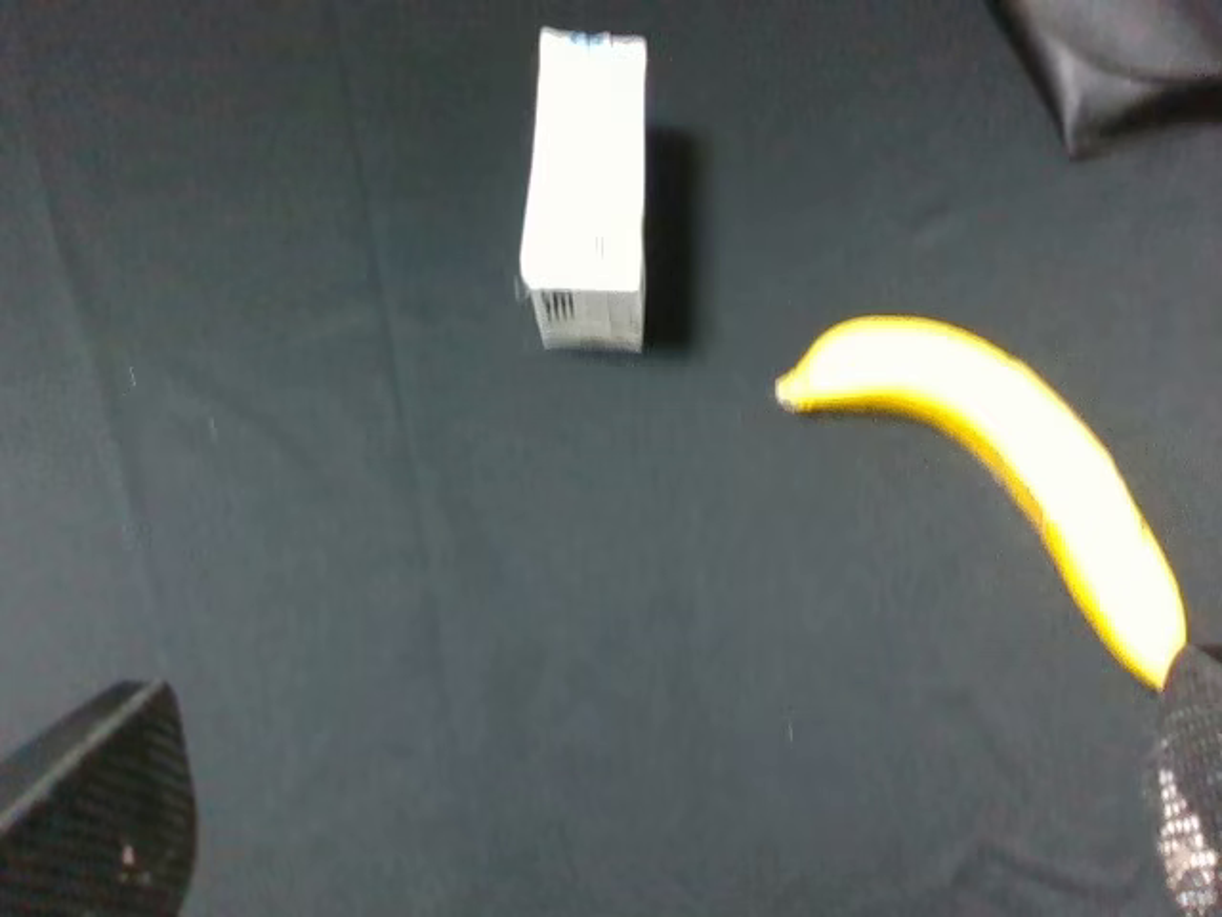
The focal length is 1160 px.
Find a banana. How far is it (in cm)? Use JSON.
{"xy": [927, 371], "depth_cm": 44.8}
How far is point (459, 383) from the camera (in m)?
0.477
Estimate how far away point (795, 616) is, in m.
0.449
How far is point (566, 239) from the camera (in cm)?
42.5
